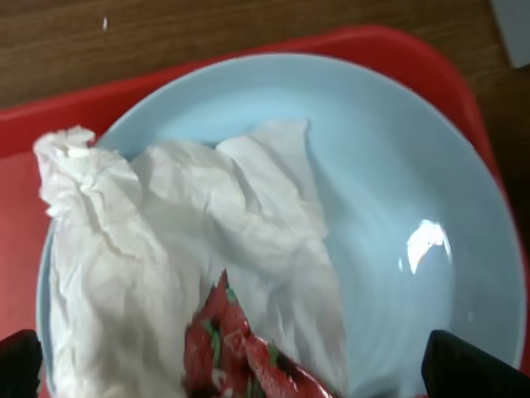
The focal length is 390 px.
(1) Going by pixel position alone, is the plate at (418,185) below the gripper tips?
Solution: No
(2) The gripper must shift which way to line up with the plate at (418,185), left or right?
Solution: Right
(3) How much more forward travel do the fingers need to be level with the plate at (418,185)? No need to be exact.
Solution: 3 in
